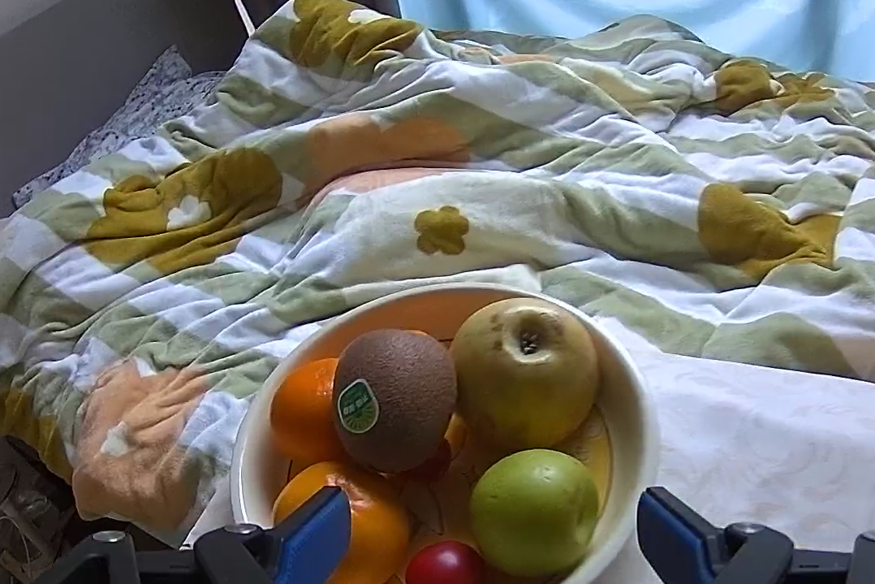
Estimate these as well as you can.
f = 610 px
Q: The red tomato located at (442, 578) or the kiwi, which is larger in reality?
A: kiwi
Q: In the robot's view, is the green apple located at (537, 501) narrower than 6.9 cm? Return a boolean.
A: True
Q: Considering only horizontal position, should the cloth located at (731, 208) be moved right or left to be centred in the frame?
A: left
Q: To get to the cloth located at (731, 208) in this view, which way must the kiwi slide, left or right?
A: right
